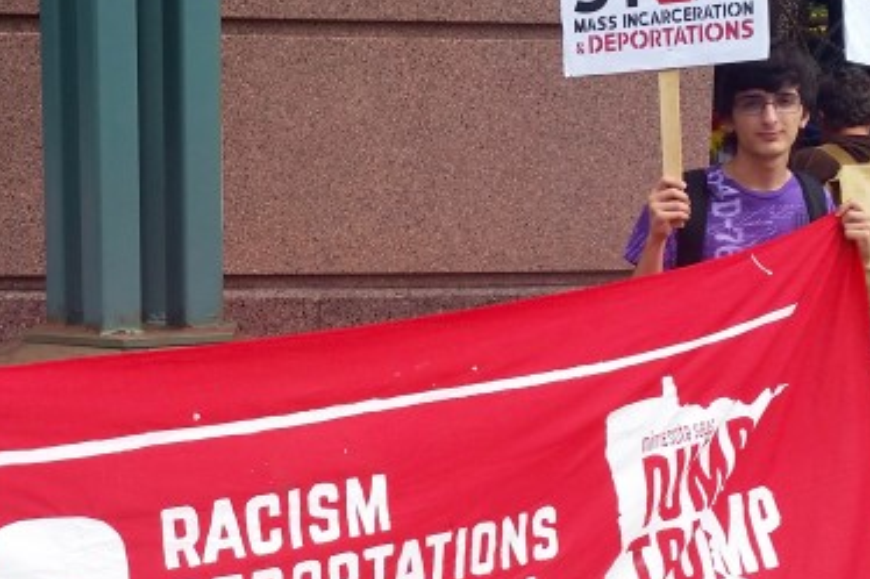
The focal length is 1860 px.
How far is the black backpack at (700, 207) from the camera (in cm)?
468.4
